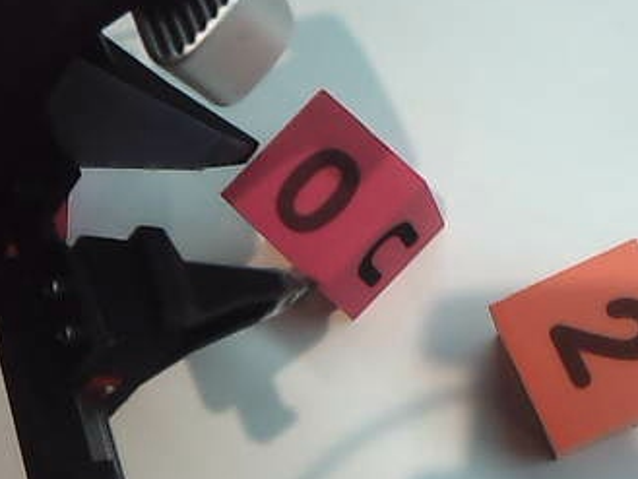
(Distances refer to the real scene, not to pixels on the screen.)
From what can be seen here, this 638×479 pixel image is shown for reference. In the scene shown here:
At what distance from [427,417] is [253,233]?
101mm

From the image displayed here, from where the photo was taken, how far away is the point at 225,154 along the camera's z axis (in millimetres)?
289

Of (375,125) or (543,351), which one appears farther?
(375,125)

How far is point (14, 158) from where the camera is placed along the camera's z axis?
0.705ft

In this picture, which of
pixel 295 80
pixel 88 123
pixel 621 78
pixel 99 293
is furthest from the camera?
pixel 295 80

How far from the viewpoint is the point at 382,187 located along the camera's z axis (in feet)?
0.959

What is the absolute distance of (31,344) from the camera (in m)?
0.204

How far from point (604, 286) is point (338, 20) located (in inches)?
6.63

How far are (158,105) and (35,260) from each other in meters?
0.066

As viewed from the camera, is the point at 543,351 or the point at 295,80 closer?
the point at 543,351

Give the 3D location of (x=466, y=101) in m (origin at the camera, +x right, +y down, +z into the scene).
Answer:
(0.058, -0.054, 0.347)

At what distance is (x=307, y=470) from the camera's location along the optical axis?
32.2 centimetres

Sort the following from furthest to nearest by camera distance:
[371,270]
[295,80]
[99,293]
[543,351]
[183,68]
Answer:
[295,80] → [371,270] → [543,351] → [99,293] → [183,68]

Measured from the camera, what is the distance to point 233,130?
11.33 inches

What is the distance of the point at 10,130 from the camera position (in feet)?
0.693

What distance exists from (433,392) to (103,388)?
147 mm

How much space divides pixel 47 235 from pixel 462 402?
0.542 ft

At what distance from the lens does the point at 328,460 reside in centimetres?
32.1

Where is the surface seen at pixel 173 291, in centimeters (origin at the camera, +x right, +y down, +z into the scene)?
(-3.5, 1.3, 21.5)

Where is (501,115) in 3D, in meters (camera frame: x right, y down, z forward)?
(0.071, -0.048, 0.342)

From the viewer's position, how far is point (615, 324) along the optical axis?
26.0 centimetres

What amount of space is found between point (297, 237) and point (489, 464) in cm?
10.6

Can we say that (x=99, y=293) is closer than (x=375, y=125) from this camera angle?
Yes
